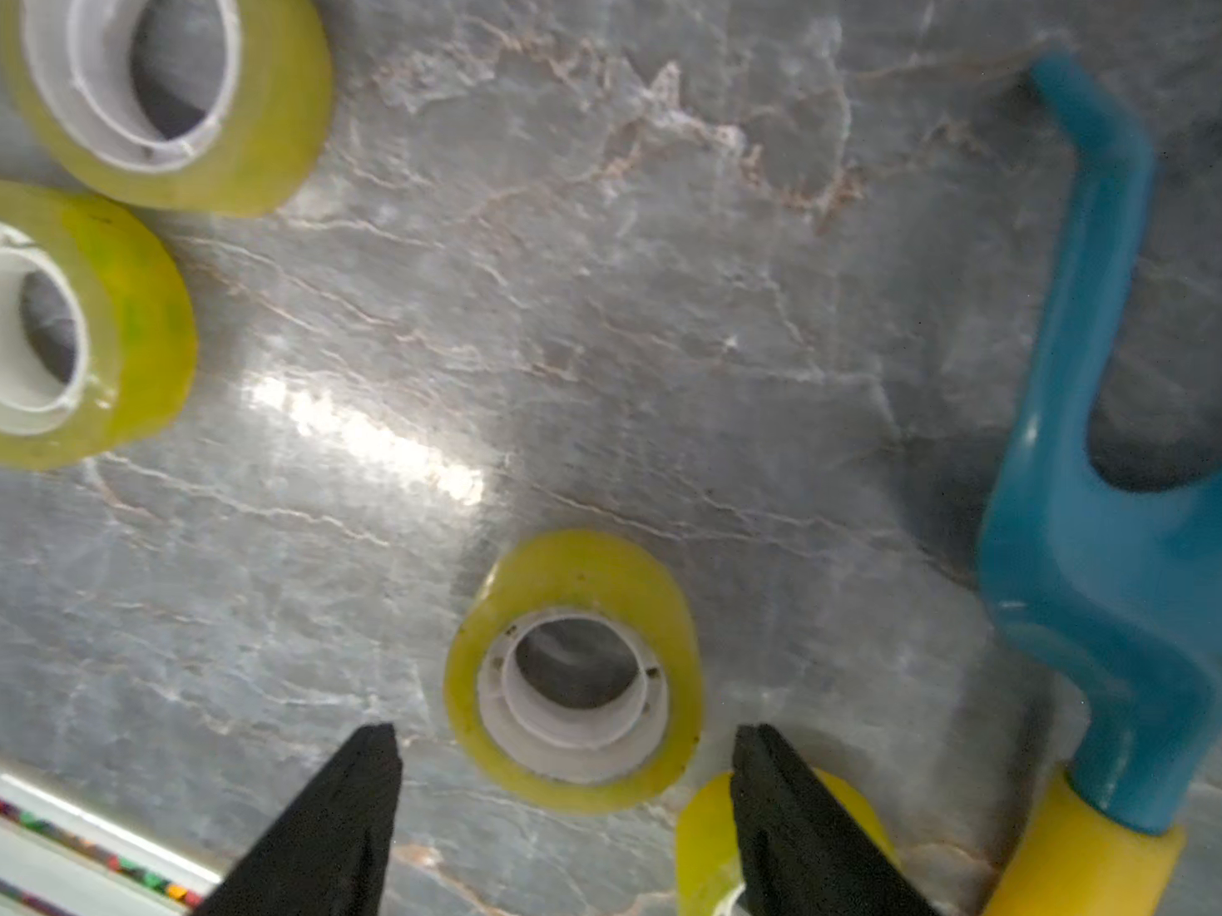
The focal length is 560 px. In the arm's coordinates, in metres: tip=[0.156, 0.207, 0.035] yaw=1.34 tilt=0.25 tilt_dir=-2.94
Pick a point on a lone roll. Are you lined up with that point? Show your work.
Lone roll: at (573, 668)
Spot straight below the gripper: (573, 665)
Gap right in the image ≈ 0.000 m
Gap up in the image ≈ -0.001 m
Image right, in the arm's axes = (cos(yaw), sin(yaw)) = (cos(1.34), sin(1.34)) = (0.229, 0.973)
Image up, in the arm's axes = (-sin(yaw), cos(yaw)) = (-0.973, 0.229)
Move = gap right × image right + gap up × image up = 0.000 × (0.229, 0.973) + (-0.001) × (-0.973, 0.229) = (0.001, 0.000) m
Goal = tip + move = (0.156, 0.207) + (0.001, 0.000) = (0.157, 0.207) m
Distance to move = √(0.001² + 0.000²) = 0.001 m
Lined up (within 0.02 m)? 0.001 < 0.02, so yes
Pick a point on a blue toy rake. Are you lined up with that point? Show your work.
Blue toy rake: at (1139, 562)
Spot straight below the gripper: (573, 665)
Gap right in the image ≈ 0.084 m
Gap up in the image ≈ 0.037 m
Image right, in the arm's axes = (cos(yaw), sin(yaw)) = (cos(1.34), sin(1.34)) = (0.229, 0.973)
Image up, in the arm's axes = (-sin(yaw), cos(yaw)) = (-0.973, 0.229)
Move = gap right × image right + gap up × image up = 0.084 × (0.229, 0.973) + 0.037 × (-0.973, 0.229) = (-0.017, 0.090) m
Goal = tip + move = (0.156, 0.207) + (-0.017, 0.090) = (0.139, 0.297) m
Distance to move = √((-0.017)² + 0.090²) = 0.092 m
Lined up (within 0.02 m)? 0.092 ≥ 0.02, so no
